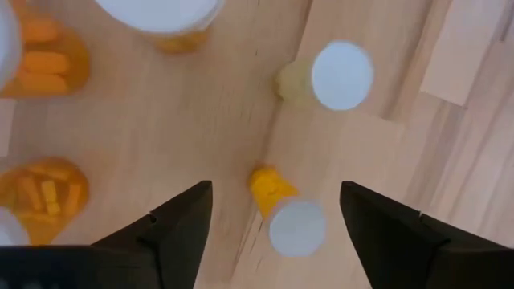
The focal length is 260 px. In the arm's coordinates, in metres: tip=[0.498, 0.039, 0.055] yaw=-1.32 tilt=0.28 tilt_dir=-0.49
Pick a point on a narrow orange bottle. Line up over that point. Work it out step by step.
Narrow orange bottle: pixel (283, 212)
Going straight down, the gripper lands at: (254, 162)
Error right in the picture ≈ 0.001 m
Error up in the picture ≈ -0.008 m
Picture right, in the arm's axes = (cos(yaw), sin(yaw)) = (cos(-1.32), sin(-1.32)) = (0.248, -0.969)
Picture up, in the arm's axes = (-sin(yaw), cos(yaw)) = (0.969, 0.248)
Move = error right × picture right + error up × picture up = 0.001 × (0.248, -0.969) + (-0.008) × (0.969, 0.248) = (-0.008, -0.003) m
Goal = tip + move = (0.498, 0.039) + (-0.008, -0.003) = (0.490, 0.036) m
Length of the move = √((-0.008)² + (-0.003)²) = 0.009 m
Lined up to begin with (within 0.02 m)? 0.009 < 0.02, so yes
